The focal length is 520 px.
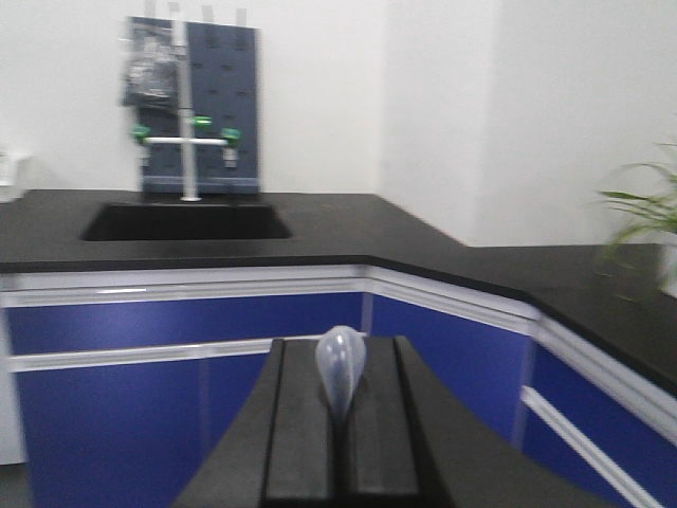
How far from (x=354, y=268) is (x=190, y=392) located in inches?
18.42

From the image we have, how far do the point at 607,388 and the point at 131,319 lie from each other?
0.925 m

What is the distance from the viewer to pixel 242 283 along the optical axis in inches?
45.87

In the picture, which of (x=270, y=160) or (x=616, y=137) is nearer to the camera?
(x=616, y=137)

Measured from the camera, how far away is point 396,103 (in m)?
1.752

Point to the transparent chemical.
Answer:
(341,368)

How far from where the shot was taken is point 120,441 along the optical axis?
1184 mm

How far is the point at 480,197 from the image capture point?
1.296m

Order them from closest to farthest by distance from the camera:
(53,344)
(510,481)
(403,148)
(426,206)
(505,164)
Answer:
1. (510,481)
2. (53,344)
3. (505,164)
4. (426,206)
5. (403,148)

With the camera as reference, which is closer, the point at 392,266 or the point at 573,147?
the point at 392,266

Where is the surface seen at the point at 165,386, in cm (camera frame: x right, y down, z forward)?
(-38.6, 33.2, 117.5)

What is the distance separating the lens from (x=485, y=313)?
1.093m

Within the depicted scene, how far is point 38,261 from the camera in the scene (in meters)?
1.037

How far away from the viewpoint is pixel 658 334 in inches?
35.19

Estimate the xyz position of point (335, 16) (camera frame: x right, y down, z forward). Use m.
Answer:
(-0.008, -0.755, 1.776)

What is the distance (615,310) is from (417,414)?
3.381ft

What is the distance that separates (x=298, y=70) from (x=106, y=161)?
2.308 ft

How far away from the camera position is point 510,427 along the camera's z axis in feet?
3.617
